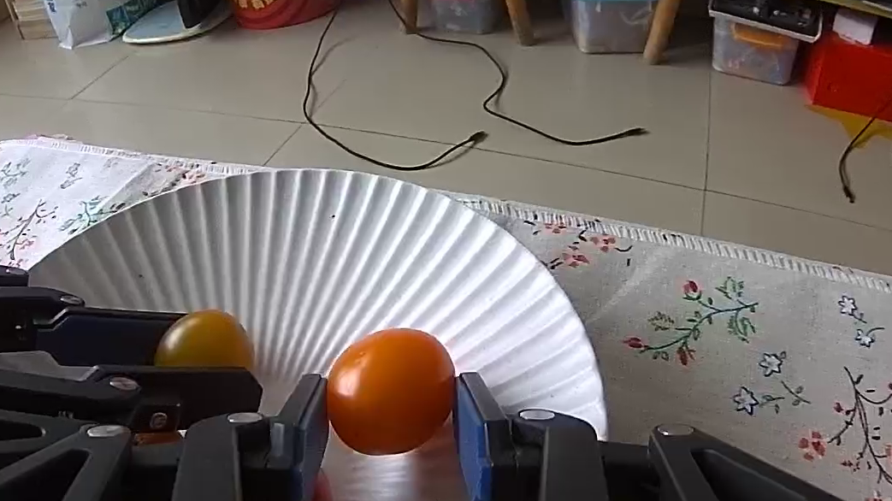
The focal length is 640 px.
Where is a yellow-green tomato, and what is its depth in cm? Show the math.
Position in the image: (206, 338)
Endpoints: (162, 337), (250, 340)
Span in pixels = sqrt((250 - 162)**2 + (340 - 337)**2) = 88 px
True span ~ 2.7 cm
Distance from the camera = focal length * true span / span in pixels = 640 * 2.7 / 88 = 19.6 cm
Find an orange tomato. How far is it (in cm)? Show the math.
Position in the image: (392, 387)
Endpoints: (390, 329), (390, 453)
Span in pixels = 453 - 329 = 124 px
True span ~ 2.8 cm
Distance from the camera = focal length * true span / span in pixels = 640 * 2.8 / 124 = 14.5 cm
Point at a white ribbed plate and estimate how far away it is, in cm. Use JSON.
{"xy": [320, 260], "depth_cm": 21.8}
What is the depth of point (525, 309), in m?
0.173
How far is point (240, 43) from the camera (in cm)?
120.3
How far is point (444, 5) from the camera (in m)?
1.060
